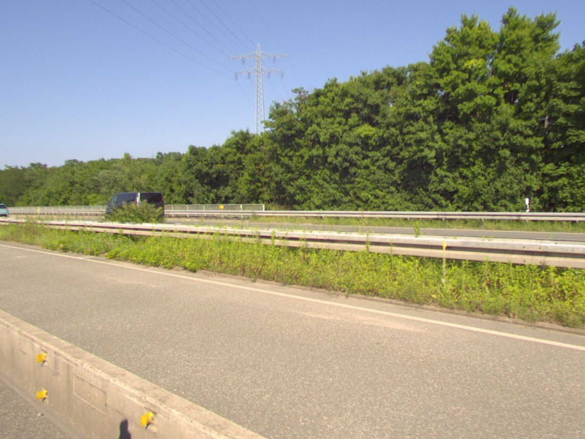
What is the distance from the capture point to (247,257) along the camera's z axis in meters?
9.42

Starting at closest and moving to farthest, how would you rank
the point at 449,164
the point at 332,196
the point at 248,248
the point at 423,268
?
1. the point at 423,268
2. the point at 248,248
3. the point at 449,164
4. the point at 332,196

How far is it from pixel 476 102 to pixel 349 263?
17.9 meters

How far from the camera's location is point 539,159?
851 inches

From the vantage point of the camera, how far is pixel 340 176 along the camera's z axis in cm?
3065

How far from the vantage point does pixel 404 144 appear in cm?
2744

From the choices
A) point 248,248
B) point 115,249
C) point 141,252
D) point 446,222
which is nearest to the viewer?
point 248,248

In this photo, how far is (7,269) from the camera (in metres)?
11.9

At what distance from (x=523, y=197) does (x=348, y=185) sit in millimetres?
11304

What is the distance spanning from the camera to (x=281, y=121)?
3289 centimetres

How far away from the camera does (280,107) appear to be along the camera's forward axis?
35495mm

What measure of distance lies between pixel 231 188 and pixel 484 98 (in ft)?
82.3

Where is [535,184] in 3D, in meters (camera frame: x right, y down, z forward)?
(11.69, -1.60, 21.53)

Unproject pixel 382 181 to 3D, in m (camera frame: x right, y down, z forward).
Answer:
(5.56, -2.24, 28.12)

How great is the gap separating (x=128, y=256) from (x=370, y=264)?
734 centimetres

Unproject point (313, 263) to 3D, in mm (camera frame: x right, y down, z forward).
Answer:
(394, 760, 8342)

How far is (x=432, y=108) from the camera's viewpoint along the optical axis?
24.4 meters

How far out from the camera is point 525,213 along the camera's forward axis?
19370mm

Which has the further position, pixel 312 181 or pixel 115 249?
pixel 312 181

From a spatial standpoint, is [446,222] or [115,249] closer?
[115,249]

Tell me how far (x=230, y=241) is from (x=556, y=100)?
55.9ft

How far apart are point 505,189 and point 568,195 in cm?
283

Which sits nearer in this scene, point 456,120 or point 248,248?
point 248,248
